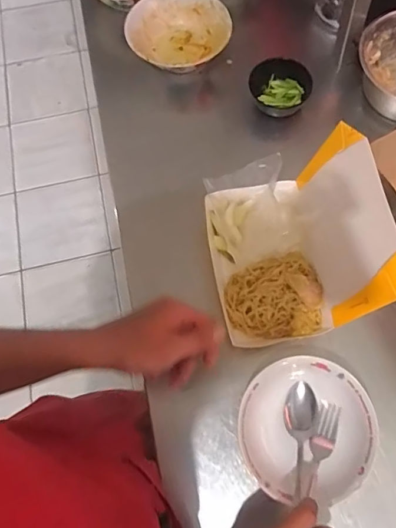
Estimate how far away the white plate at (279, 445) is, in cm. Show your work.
Edge pixels: (320, 358), (321, 512)
True span ≈ 17.1 cm
Span in the image = √((321 − 320)² + (512 − 358)²) = 154 px
Focal length ≈ 450 px
Depth = focal length × true span ÷ span in the image = 450 × 17.1 ÷ 154 = 50.0 cm
